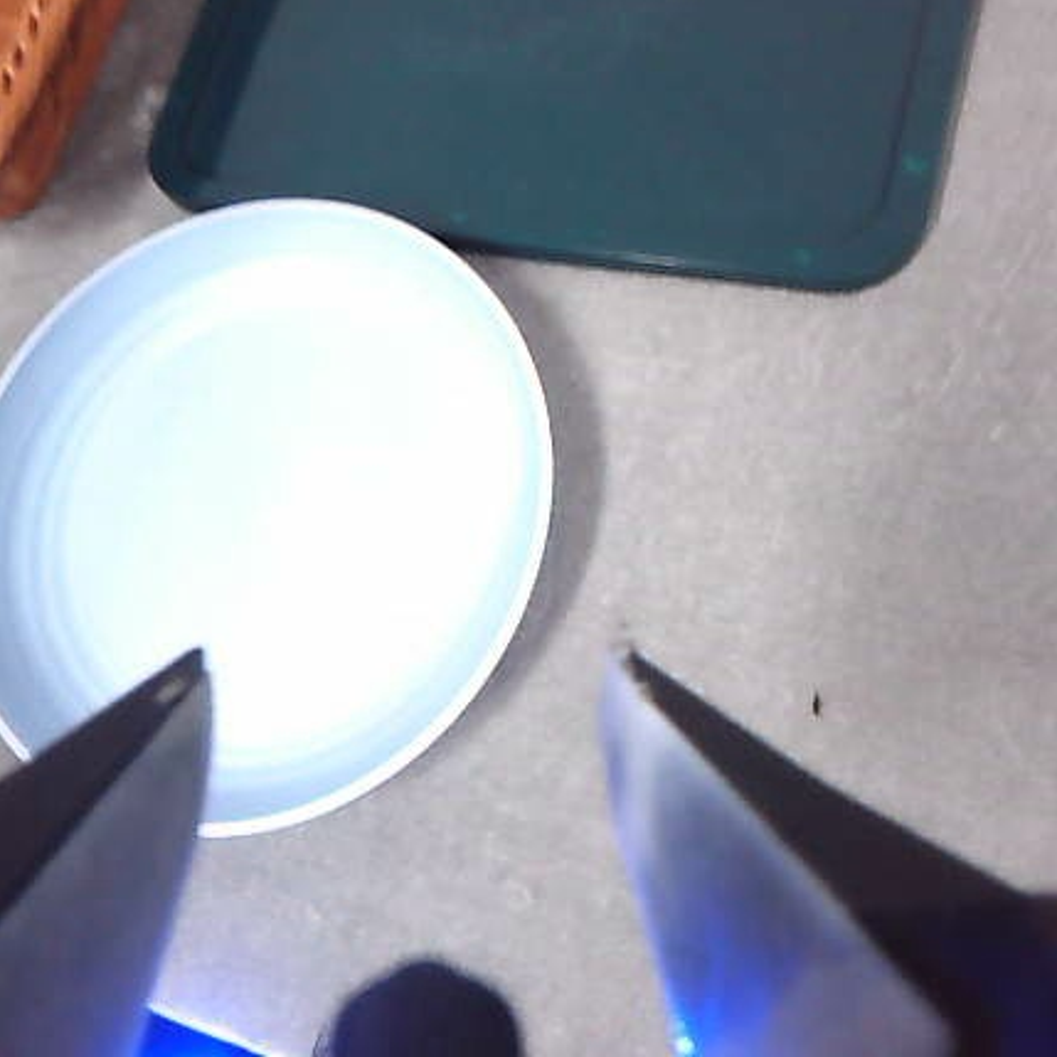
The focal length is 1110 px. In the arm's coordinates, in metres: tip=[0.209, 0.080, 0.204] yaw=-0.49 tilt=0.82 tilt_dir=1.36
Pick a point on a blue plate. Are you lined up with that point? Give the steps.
Blue plate: pixel (255, 503)
Spot straight below the gripper: (613, 855)
Error right in the picture ~ -0.108 m
Error up in the picture ~ 0.108 m
Picture right, in the arm's axes = (cos(yaw), sin(yaw)) = (cos(-0.49), sin(-0.49)) = (0.882, -0.471)
Picture up, in the arm's axes = (-sin(yaw), cos(yaw)) = (0.471, 0.882)
Move = error right * picture right + error up * picture up = -0.108 * (0.882, -0.471) + 0.108 * (0.471, 0.882) = (-0.044, 0.146) m
Goal = tip + move = (0.209, 0.080) + (-0.044, 0.146) = (0.165, 0.226) m
Distance to move = sqrt((-0.044)**2 + 0.146**2) = 0.152 m
Lined up (within 0.02 m)? 0.152 >= 0.02, so no
